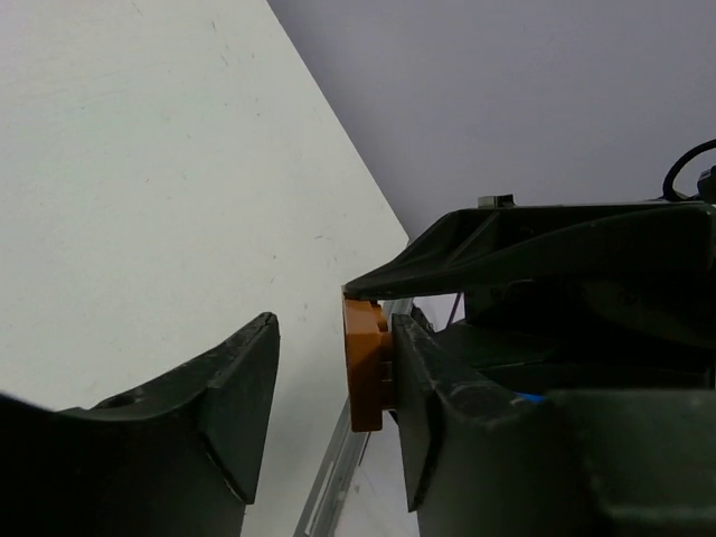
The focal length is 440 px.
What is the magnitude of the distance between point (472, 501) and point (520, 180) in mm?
741

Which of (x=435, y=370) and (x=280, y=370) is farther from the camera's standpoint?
(x=280, y=370)

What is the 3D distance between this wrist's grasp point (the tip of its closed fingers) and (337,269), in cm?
40.6

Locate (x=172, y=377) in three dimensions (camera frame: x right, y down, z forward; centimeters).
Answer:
(-3.6, 2.1, 8.9)

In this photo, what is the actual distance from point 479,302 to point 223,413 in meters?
0.154

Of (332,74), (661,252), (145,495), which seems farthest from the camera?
(332,74)

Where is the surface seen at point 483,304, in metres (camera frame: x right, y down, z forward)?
(0.065, 0.016, 0.212)

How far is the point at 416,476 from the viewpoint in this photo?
0.094m

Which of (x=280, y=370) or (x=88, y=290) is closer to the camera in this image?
(x=88, y=290)

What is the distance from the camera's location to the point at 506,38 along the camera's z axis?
0.622 m

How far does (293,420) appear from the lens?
0.412 metres

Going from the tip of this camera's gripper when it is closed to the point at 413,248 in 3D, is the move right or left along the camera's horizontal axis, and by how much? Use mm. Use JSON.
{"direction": "right", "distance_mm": 33}

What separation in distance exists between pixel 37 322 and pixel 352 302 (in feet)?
0.712

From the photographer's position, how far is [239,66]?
52.0 centimetres

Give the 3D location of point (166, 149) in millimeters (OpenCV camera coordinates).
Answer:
(-163, -109, 387)

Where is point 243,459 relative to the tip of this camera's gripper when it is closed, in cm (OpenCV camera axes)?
(-2.0, 2.8, -4.4)

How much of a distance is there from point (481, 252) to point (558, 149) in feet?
1.957

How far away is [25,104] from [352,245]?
391mm

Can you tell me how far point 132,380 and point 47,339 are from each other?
6.0cm

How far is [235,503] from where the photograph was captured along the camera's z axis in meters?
0.099

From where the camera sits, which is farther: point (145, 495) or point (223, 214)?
point (223, 214)

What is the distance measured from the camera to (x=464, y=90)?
0.674 metres

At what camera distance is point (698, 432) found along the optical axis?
3.1 centimetres

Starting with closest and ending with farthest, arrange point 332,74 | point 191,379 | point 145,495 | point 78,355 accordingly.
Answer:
1. point 145,495
2. point 191,379
3. point 78,355
4. point 332,74

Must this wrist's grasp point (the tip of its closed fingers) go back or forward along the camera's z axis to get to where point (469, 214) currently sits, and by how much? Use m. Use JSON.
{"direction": "forward", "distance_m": 0.052}

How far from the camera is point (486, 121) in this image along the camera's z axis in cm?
69.0

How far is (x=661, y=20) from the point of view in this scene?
56.1 cm
